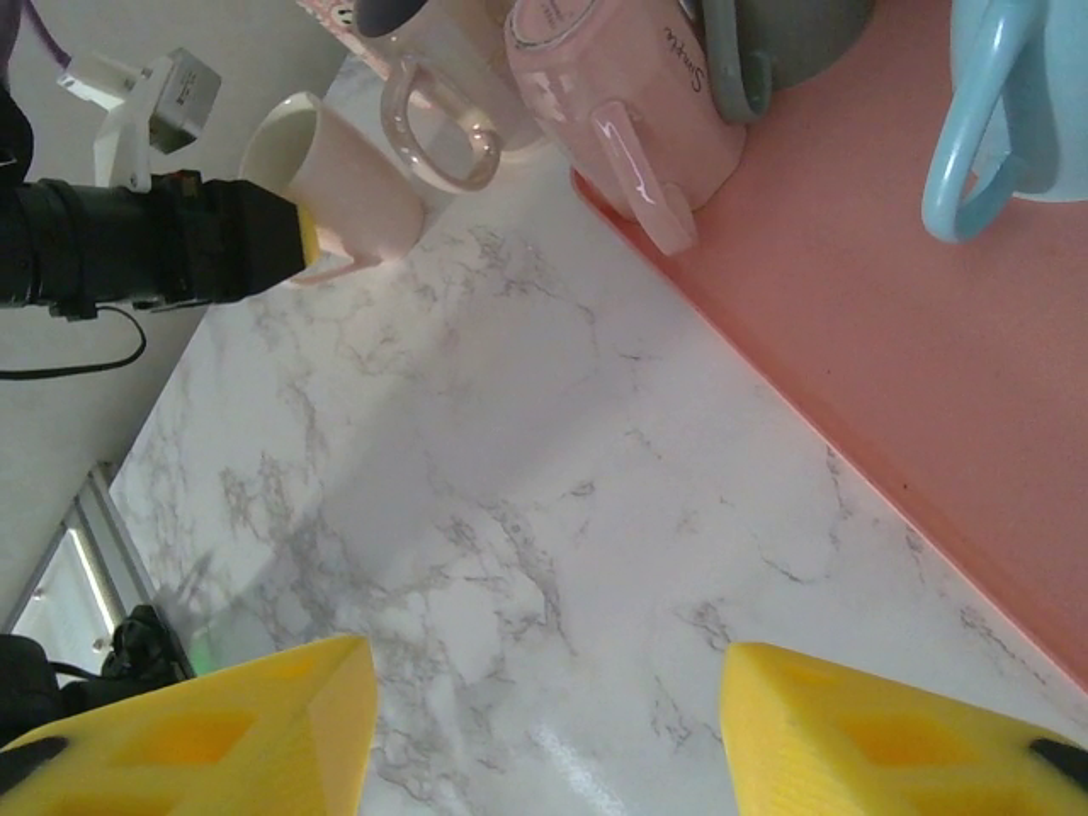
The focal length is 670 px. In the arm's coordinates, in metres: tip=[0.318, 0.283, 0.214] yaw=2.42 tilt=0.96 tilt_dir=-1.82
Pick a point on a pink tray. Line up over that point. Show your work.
Pink tray: at (884, 374)
Going straight down, the gripper lands at: (844, 681)
Error right in the picture ≈ 0.035 m
Error up in the picture ≈ 0.113 m
Picture right, in the arm's axes = (cos(yaw), sin(yaw)) = (cos(2.42), sin(2.42)) = (-0.751, 0.661)
Picture up, in the arm's axes = (-sin(yaw), cos(yaw)) = (-0.661, -0.751)
Move = error right · picture right + error up · picture up = 0.035 · (-0.751, 0.661) + 0.113 · (-0.661, -0.751) = (-0.101, -0.062) m
Target = tip + move = (0.318, 0.283) + (-0.101, -0.062) = (0.217, 0.221) m
Length of the move = √((-0.101)² + (-0.062)²) = 0.119 m
Lined up to begin with (within 0.02 m)? 0.119 ≥ 0.02, so no
